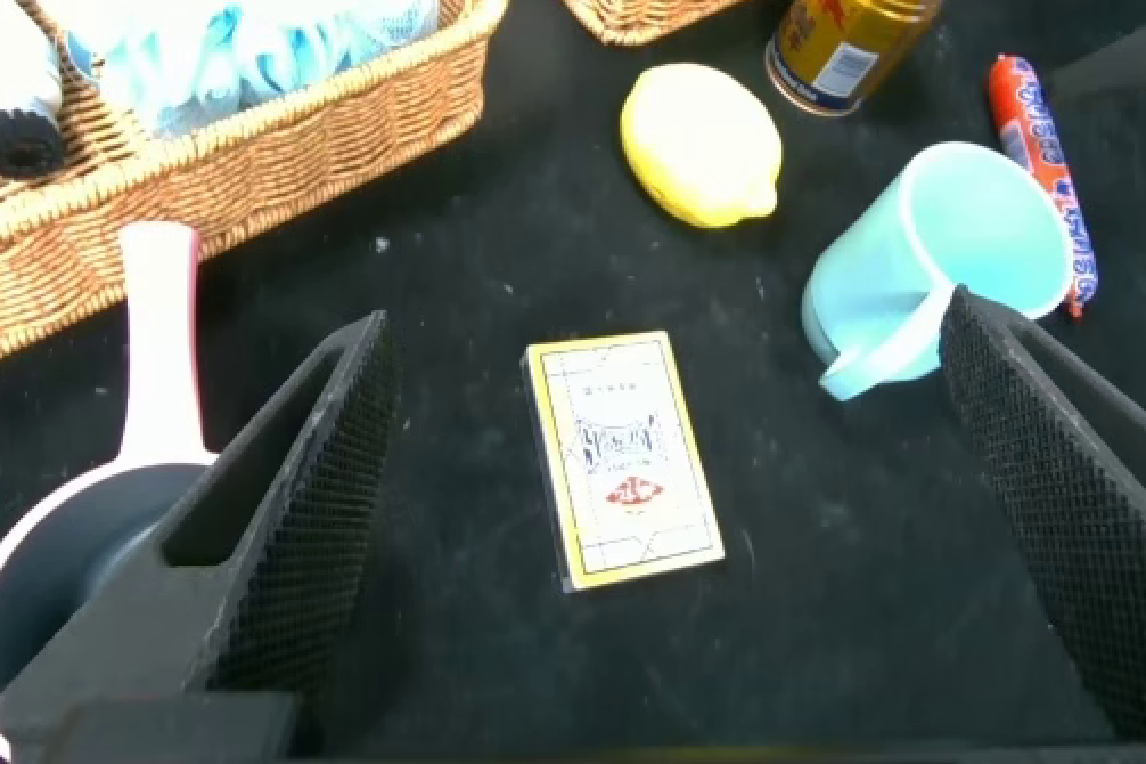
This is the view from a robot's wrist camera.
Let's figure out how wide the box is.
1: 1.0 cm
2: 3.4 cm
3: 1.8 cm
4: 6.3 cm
4: 6.3 cm
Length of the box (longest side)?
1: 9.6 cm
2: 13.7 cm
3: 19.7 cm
1: 9.6 cm
